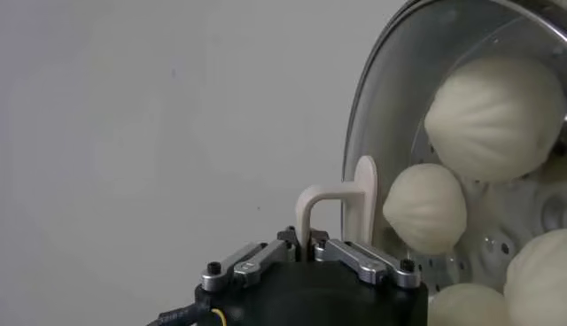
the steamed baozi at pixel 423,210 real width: 6.6 cm
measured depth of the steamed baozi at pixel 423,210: 22.8 cm
